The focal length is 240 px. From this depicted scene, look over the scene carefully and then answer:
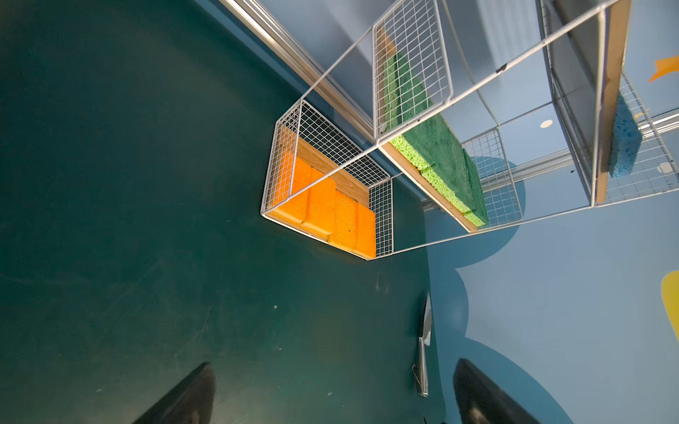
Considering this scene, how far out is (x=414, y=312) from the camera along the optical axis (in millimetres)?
704

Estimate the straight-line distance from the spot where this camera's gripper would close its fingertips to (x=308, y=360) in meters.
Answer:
0.36

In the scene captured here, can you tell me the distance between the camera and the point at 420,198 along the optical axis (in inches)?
35.72

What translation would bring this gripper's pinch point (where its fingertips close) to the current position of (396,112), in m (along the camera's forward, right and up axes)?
(0.151, 0.062, 0.160)

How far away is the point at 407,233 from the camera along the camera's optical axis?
778mm

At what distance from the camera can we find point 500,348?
69.2 centimetres

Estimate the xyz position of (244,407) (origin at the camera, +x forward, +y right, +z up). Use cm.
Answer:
(32.3, -12.5, -23.0)

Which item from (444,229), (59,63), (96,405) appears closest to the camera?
(96,405)

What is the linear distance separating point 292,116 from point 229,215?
203 mm

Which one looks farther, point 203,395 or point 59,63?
point 59,63

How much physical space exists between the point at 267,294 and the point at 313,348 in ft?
0.43

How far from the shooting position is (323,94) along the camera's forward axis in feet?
1.63

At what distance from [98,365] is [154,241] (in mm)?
124

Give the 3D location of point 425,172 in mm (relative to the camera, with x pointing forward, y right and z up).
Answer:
(285, 107, 60)

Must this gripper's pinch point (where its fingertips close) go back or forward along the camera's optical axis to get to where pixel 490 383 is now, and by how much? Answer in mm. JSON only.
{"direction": "back", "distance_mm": 18}

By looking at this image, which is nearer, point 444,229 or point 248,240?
point 248,240

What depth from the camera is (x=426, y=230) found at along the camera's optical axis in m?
0.90

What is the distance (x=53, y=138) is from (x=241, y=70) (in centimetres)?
28.3

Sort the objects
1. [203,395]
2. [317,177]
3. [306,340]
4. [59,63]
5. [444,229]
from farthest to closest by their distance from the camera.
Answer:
[444,229] → [317,177] → [306,340] → [59,63] → [203,395]

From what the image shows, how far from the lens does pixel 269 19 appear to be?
15.60 inches

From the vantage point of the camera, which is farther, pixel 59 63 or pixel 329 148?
pixel 329 148

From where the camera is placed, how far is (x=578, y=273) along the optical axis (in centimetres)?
63.2

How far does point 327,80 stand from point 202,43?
22.1 cm

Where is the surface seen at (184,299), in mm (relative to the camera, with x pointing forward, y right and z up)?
(298, -189, -86)

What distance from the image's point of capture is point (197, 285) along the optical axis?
1.022 ft

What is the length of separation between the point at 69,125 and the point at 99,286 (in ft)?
0.54

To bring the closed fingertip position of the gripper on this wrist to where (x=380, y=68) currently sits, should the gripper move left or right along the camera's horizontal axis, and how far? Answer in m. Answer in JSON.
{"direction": "right", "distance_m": 0.053}
